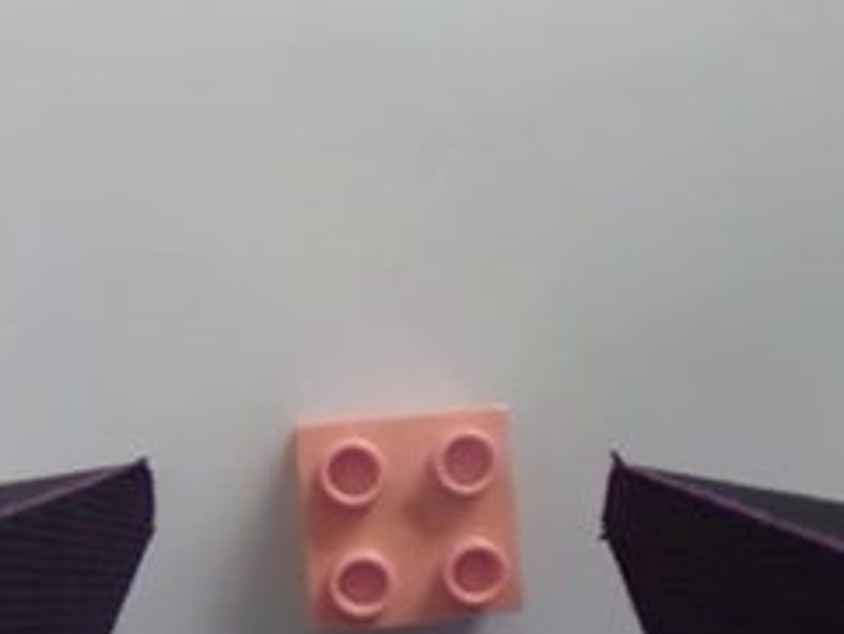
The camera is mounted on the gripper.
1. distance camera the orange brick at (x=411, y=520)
4.2 inches.
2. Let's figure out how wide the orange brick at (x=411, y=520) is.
1.2 inches.
